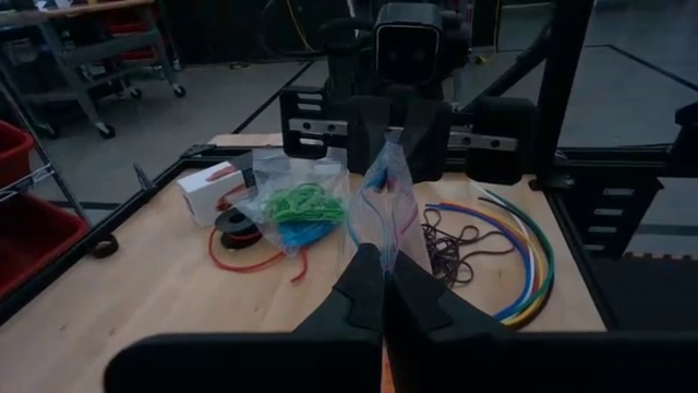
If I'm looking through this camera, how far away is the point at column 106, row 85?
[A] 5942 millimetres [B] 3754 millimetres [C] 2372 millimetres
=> B
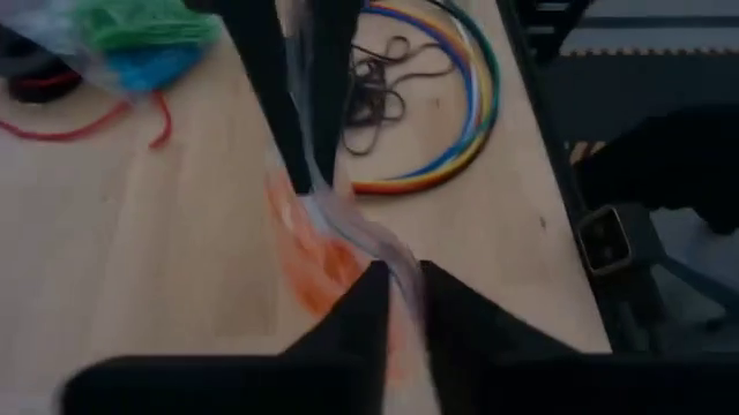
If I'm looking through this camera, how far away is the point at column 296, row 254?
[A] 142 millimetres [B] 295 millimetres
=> B
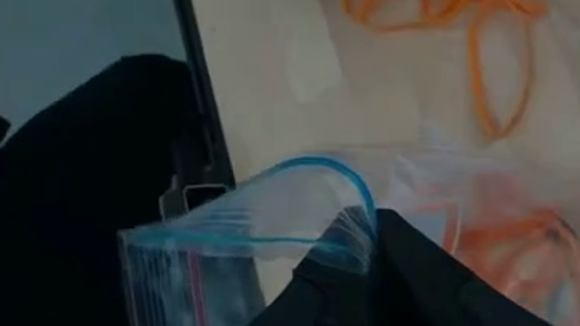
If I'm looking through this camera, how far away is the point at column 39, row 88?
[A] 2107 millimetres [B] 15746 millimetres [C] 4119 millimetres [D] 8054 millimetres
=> A
